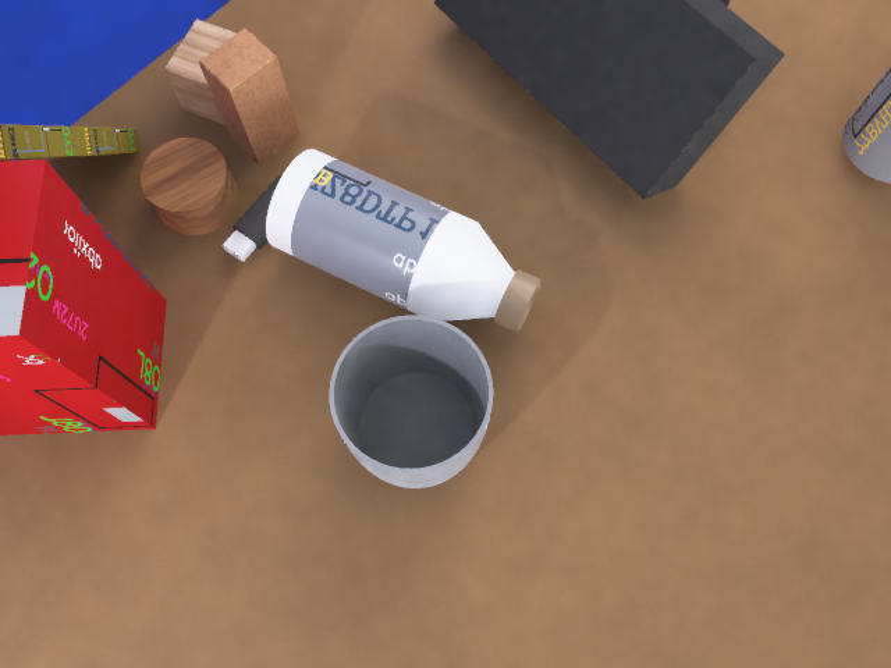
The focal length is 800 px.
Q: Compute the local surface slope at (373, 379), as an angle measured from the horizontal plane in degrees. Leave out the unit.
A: 82
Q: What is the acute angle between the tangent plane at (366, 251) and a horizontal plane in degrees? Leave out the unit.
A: 41
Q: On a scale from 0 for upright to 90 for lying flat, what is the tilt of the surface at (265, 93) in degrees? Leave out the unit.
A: 0
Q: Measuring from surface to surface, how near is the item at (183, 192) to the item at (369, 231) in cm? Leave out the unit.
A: 4
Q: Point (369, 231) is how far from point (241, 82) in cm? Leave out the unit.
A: 10
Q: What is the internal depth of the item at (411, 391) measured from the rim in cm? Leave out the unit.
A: 7
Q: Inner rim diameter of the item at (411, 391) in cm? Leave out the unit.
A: 7
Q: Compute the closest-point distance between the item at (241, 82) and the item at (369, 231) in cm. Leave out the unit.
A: 4
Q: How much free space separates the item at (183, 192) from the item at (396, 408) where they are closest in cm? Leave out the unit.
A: 13
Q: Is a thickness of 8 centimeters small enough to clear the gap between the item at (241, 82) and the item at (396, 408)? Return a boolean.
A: true
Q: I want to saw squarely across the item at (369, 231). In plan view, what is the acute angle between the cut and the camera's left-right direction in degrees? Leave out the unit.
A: 63
